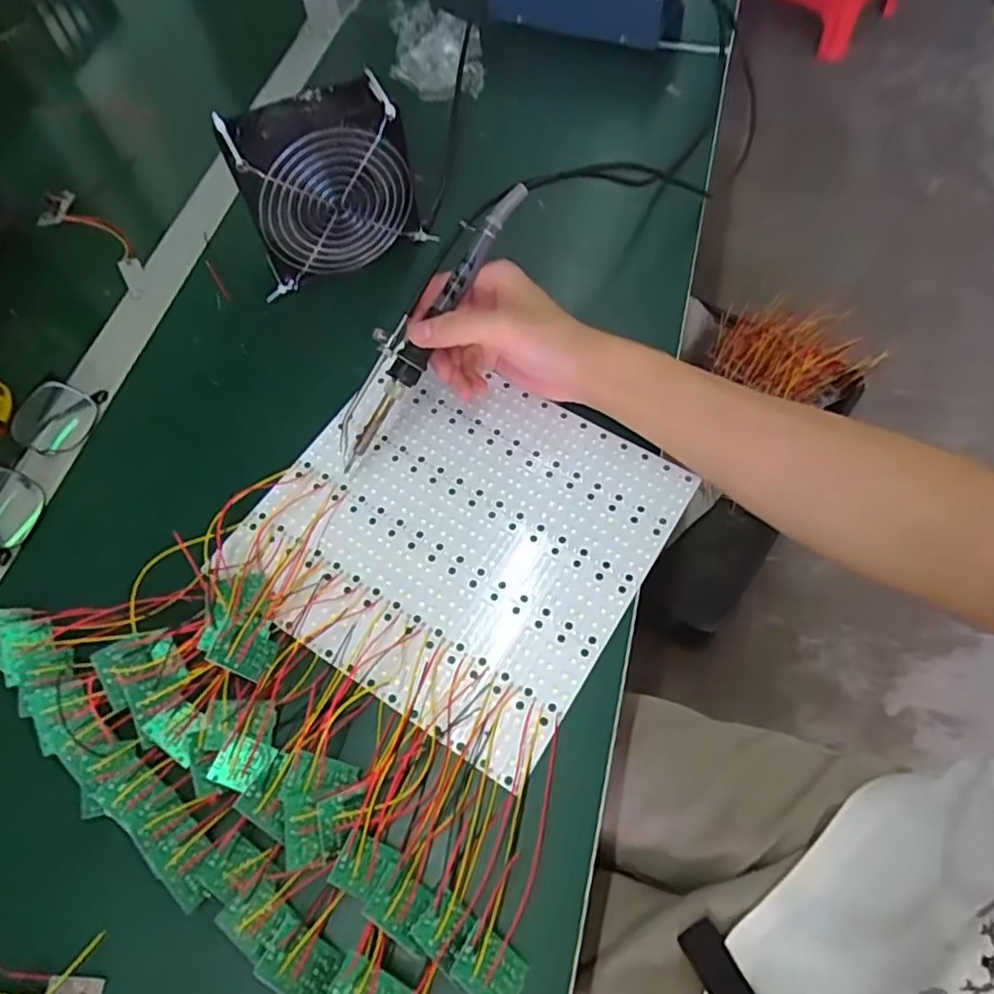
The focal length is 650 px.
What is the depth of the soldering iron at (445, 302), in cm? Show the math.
Edge pixels: (516, 183), (346, 472)
Real size parallel to the image plane ≈ 21.8 cm
Size in pixels = √((516 - 346)² + (472 - 183)²) = 335 px
Distance = focal length × real size / size in pixels = 650 × 21.8 / 335 = 42.3 cm
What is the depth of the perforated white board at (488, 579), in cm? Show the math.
Edge pixels: (317, 436), (609, 642)
Real size parallel to the image plane ≈ 23.2 cm
Size in pixels = √((609 - 317)² + (642 - 436)²) = 357 px
Distance = focal length × real size / size in pixels = 650 × 23.2 / 357 = 42.2 cm
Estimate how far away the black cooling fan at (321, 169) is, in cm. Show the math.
Edge pixels: (299, 93), (356, 271)
Real size parallel to the image plane ≈ 14.0 cm
Size in pixels = √((356 - 299)² + (271 - 93)²) = 187 px
Distance = focal length × real size / size in pixels = 650 × 14.0 / 187 = 48.7 cm
